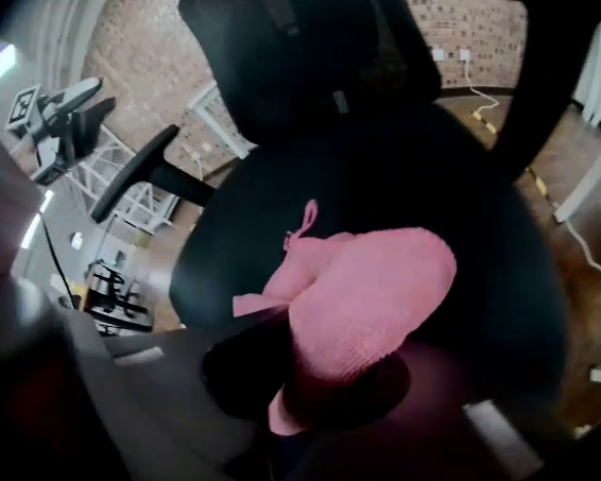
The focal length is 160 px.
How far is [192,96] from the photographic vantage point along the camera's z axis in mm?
942

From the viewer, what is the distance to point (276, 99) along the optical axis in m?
0.269

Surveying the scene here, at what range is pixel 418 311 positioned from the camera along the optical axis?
6.5 centimetres

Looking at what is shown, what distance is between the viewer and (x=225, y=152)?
1526mm

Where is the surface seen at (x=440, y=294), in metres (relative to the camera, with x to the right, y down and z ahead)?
(0.070, 0.029, 0.063)

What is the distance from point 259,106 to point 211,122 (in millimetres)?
743

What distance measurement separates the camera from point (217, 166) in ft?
5.609

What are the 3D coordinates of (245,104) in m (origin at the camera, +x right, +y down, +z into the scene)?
(-0.132, -0.311, 0.287)

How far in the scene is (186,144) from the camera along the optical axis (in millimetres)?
1418

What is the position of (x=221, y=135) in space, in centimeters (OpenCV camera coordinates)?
(-50.4, -64.5, 82.5)

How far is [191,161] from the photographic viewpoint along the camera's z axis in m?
1.641

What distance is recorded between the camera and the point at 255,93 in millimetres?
263

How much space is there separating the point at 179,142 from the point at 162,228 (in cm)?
134.0

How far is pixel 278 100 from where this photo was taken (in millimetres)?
271
